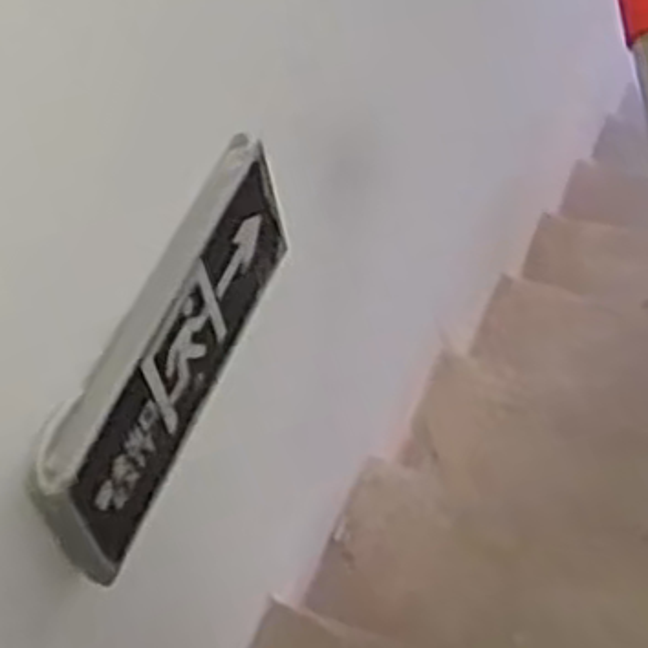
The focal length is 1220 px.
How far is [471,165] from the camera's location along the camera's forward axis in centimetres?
188.3

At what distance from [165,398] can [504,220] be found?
1.12 meters

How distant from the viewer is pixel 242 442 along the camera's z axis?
4.641 ft

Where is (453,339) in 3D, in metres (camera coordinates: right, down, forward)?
(0.190, 0.022, 1.797)

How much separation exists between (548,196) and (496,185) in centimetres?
30.0

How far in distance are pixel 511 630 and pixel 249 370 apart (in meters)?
0.41

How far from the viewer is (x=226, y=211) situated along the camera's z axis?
0.90 metres

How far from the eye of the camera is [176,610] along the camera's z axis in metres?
1.32

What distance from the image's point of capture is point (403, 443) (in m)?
1.66

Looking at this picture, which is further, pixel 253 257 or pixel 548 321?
pixel 548 321

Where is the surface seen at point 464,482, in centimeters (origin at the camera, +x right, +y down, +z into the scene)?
(19.3, 21.6, 169.3)

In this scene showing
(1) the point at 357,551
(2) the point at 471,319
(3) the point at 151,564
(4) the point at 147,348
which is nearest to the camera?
(4) the point at 147,348

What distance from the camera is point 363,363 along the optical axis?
5.242 ft

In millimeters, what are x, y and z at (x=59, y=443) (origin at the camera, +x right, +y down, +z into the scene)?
(-171, 76, 805)

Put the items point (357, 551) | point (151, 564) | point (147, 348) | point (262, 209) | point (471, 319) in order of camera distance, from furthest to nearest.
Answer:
point (471, 319), point (357, 551), point (151, 564), point (262, 209), point (147, 348)

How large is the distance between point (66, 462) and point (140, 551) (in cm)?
55.0

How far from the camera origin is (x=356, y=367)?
158.4 centimetres

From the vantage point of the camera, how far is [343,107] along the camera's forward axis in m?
1.57

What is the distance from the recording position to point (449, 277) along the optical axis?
1786 mm

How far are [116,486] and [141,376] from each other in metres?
0.08

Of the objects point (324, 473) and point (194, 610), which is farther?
point (324, 473)

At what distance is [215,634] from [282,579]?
0.10 metres

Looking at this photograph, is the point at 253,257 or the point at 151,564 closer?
the point at 253,257
